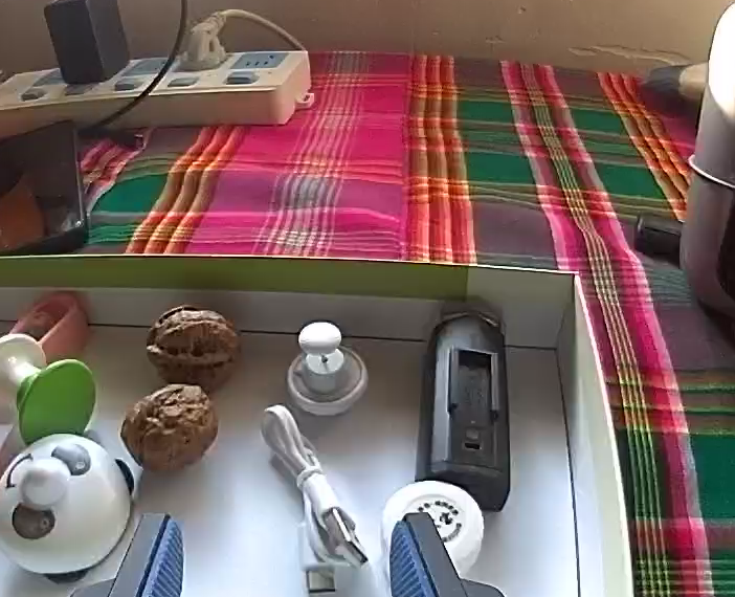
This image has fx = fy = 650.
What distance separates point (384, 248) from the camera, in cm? 28.2
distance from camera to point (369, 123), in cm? 38.8
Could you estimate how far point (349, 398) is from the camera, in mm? 200
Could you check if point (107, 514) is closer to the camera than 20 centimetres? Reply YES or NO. YES
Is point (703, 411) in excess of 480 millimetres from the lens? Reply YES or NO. NO
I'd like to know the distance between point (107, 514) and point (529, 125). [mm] 330
